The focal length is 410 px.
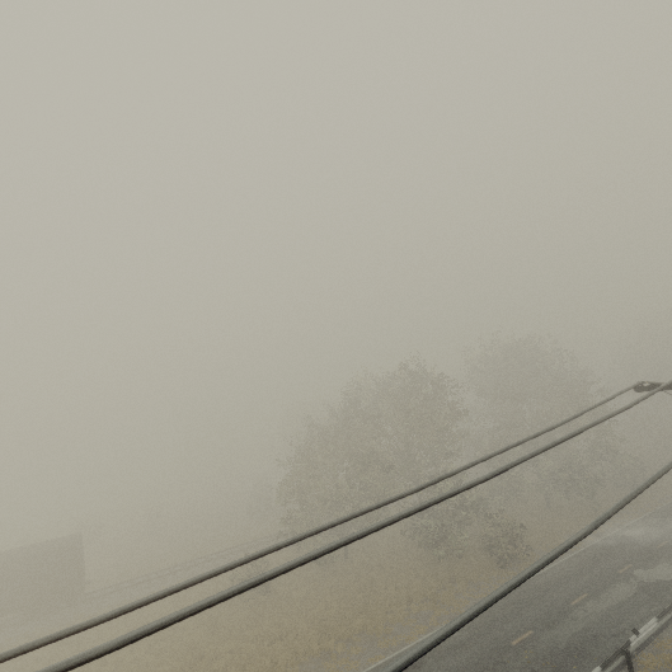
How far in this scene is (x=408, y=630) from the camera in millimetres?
21394

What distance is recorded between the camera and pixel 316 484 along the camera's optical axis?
31.4 m

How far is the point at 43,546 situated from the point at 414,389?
99.3ft

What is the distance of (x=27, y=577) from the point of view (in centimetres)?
2857

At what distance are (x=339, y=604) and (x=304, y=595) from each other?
2958mm

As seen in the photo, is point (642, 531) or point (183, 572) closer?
point (642, 531)

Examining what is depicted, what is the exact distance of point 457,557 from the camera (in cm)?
2773

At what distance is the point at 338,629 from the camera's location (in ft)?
71.0

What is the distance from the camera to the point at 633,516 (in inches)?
1298

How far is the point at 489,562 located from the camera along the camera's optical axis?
1099 inches

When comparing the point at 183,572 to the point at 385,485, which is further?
the point at 183,572

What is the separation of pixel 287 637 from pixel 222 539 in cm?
2379

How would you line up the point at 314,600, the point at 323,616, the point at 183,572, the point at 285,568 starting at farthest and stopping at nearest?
the point at 183,572
the point at 314,600
the point at 323,616
the point at 285,568

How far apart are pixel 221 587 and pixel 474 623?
19174 mm

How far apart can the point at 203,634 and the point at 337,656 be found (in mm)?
9201

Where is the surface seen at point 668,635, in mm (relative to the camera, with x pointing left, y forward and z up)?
(-15389, 17827, -13974)

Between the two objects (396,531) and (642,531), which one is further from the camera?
(396,531)

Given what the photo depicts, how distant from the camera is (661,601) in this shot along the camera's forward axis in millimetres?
20253

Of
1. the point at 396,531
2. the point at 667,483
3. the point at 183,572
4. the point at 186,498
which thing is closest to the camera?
the point at 183,572
